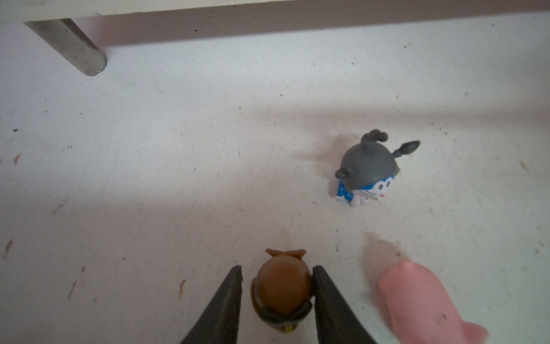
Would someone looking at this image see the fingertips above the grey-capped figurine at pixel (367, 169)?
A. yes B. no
B
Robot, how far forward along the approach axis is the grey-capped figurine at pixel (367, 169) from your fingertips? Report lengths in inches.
1.0 inches
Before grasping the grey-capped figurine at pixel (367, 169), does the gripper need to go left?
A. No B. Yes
A
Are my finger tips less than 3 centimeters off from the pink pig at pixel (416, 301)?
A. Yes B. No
B
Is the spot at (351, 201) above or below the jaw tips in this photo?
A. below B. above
B
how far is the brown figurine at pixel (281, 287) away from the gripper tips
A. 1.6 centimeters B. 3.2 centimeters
A
